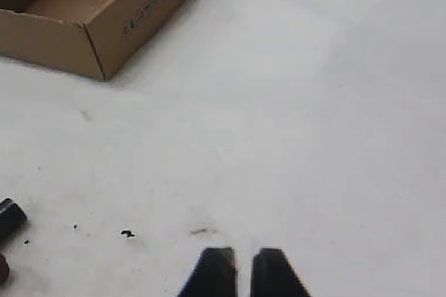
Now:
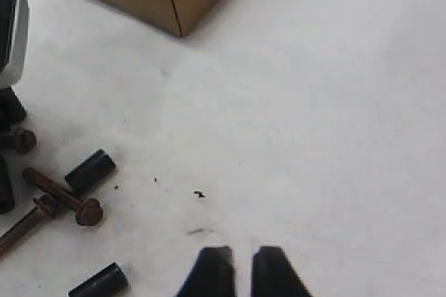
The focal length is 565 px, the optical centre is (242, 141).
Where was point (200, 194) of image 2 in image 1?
[129, 233]
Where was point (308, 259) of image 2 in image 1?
hidden
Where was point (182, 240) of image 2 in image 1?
[108, 290]
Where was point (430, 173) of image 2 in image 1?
[393, 176]
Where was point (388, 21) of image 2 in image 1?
[324, 40]
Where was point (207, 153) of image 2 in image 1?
[137, 190]
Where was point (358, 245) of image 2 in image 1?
[322, 264]
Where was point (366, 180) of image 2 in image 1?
[322, 193]
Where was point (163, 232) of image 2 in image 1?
[85, 284]
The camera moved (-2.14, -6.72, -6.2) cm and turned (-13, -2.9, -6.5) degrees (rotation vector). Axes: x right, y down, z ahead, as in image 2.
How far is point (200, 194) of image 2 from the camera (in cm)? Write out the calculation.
In image 1: (129, 233)
Lens distortion: small
Without the rotation = (129, 233) rotated by (13, 2.9, 6.5) degrees = (157, 92)
Shift in y = 92 - 194 = -102 px
Pixels from centre = 92 - 141 = -49 px
Depth = (focal length * move down - pixels from centre * move ahead) / shift = (565 * (-6.72) - (-49) * (-6.2)) / (-102) = (-3796.8 - 303.8) / (-102) = -4100.6 / (-102) = 40.2 cm
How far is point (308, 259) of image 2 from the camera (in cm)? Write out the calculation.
In image 1: hidden, so can't triangulate
Depth ≈ 37.5 cm
